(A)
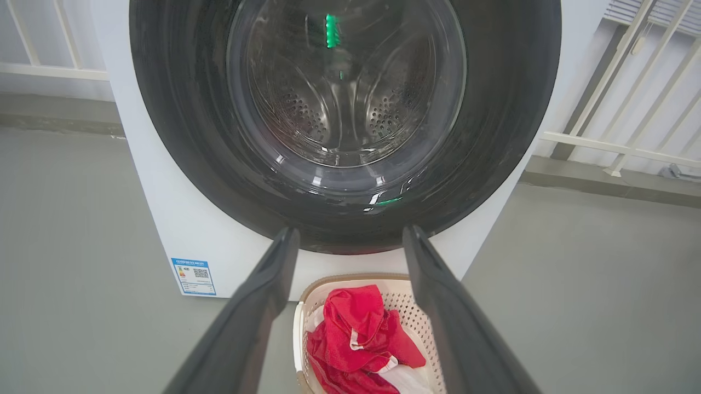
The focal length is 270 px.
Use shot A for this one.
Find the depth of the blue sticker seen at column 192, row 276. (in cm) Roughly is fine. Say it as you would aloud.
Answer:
fifty-four centimetres
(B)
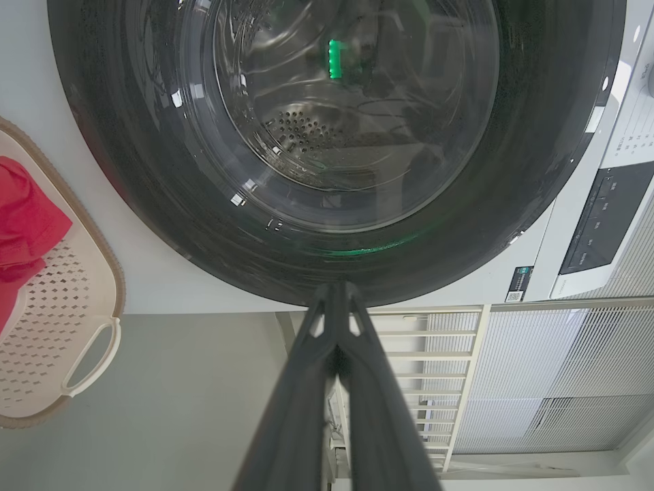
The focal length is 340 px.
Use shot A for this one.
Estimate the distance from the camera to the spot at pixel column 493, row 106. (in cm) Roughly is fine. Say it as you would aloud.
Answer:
thirty-three centimetres
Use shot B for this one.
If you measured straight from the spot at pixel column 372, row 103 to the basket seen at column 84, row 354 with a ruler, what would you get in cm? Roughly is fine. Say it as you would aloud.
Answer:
forty-six centimetres
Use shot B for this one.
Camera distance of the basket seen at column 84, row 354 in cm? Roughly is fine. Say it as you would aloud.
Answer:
forty-two centimetres
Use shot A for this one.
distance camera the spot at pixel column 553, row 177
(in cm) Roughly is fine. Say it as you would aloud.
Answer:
one hundred thirty-six centimetres
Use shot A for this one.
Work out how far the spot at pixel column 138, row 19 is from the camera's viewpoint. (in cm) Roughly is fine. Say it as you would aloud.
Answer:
twenty-six centimetres
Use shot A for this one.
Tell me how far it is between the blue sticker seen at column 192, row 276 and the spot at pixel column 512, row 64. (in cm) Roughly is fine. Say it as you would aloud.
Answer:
sixty-five centimetres
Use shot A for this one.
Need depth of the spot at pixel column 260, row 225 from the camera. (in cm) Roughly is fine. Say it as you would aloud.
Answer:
forty-two centimetres
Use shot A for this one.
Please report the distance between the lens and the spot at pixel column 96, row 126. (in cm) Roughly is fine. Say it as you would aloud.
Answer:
one hundred four centimetres
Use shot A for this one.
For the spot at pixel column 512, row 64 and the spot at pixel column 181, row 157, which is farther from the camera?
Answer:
the spot at pixel column 181, row 157
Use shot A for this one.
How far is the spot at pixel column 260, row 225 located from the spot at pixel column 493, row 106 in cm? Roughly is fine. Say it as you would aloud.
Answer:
thirty-seven centimetres
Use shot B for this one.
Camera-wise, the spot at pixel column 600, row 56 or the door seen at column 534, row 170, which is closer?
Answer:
the spot at pixel column 600, row 56
